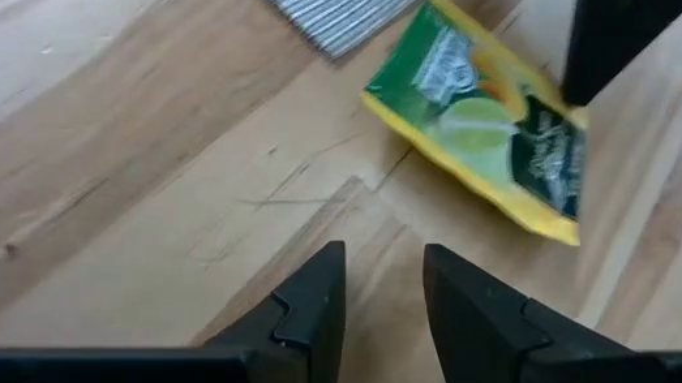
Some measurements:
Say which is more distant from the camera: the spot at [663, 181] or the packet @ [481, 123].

The spot at [663, 181]

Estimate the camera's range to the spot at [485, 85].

133 mm

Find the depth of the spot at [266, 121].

119 mm

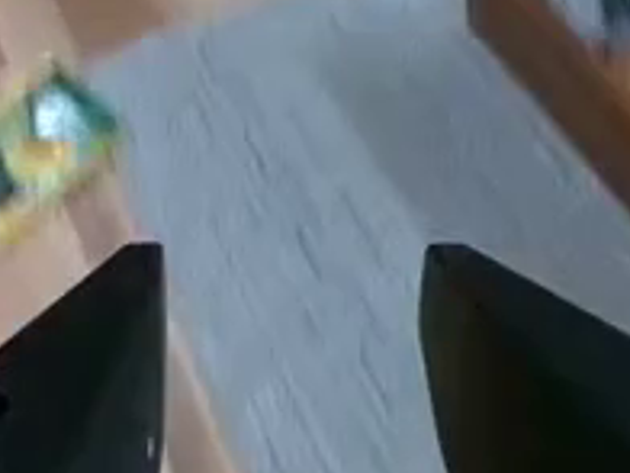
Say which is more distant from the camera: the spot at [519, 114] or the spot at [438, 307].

The spot at [519, 114]

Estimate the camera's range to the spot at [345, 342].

370 mm

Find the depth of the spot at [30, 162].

431 mm

